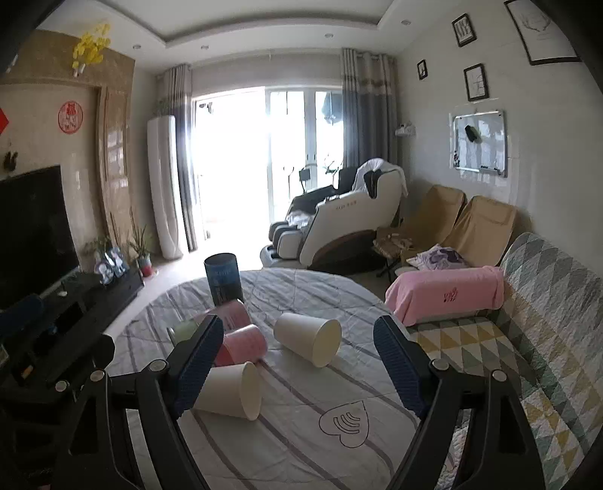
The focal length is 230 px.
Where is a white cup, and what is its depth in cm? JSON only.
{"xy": [311, 337], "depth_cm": 29.7}
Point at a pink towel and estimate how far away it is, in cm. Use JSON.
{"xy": [419, 295], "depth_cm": 80.6}
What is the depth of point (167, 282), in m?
2.05
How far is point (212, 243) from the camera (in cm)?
302.8
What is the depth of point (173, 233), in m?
2.50
